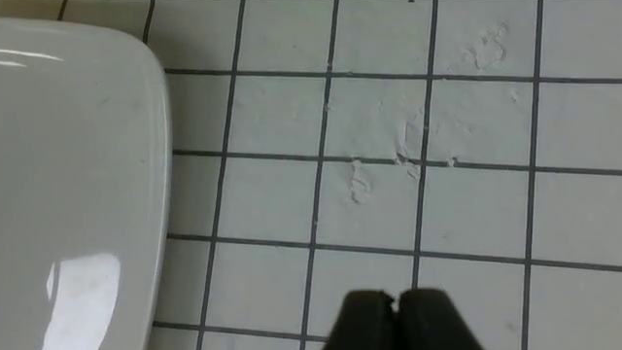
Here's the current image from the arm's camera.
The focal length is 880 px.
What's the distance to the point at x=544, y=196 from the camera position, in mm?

Approx. 371 mm.

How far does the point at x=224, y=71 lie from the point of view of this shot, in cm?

Approx. 42.3 cm.

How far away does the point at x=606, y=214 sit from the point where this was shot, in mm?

Approx. 363 mm.

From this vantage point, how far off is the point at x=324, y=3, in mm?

Approx. 414 mm.

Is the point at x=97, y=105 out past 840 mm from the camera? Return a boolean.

False

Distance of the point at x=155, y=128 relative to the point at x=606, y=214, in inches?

Approx. 8.0 in.

